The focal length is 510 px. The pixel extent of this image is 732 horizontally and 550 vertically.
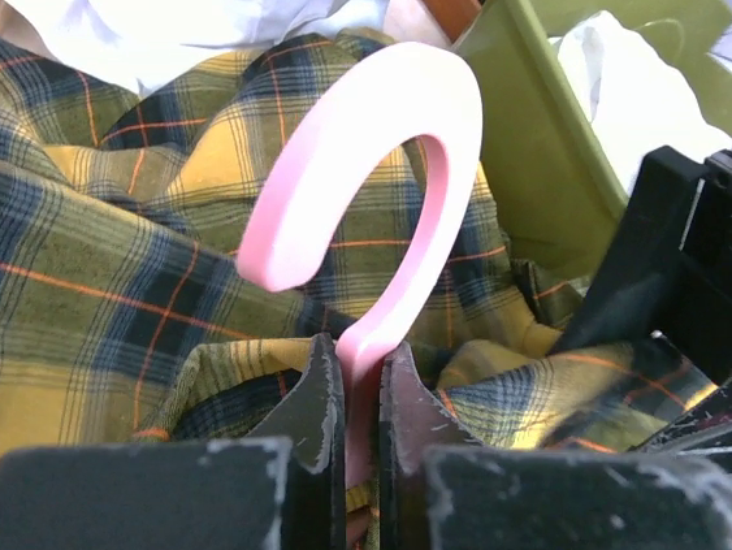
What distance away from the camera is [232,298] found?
0.285m

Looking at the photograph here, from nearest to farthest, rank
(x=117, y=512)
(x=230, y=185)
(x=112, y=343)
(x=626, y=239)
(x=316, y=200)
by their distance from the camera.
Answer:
(x=117, y=512)
(x=316, y=200)
(x=626, y=239)
(x=112, y=343)
(x=230, y=185)

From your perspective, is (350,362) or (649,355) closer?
(350,362)

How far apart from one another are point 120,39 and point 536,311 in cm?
33.4

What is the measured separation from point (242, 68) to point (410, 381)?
0.301 m

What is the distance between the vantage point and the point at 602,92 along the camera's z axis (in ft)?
1.515

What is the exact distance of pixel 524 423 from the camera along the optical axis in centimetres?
18.5

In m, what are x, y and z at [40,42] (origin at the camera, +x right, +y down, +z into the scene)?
(-0.222, -0.159, 0.346)

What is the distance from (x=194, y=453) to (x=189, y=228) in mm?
261

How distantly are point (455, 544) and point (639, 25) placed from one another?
648mm

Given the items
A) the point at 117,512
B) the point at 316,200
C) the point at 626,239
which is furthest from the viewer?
the point at 626,239

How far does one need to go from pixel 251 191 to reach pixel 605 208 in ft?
0.726

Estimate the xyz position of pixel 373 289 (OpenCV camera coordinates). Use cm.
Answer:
(0.5, 1.0, 34.7)

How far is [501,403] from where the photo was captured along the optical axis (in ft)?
0.599

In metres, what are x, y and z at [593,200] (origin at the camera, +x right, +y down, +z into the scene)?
(0.147, -0.048, 0.328)

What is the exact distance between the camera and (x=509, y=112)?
1.224 ft

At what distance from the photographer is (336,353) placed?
0.129m

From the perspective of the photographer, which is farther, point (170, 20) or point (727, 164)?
point (170, 20)

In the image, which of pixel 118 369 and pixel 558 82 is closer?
pixel 118 369

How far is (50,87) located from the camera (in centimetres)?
28.5

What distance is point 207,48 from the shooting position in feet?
1.231

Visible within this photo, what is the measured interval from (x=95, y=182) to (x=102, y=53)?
129 millimetres

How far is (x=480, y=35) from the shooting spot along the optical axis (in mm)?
384
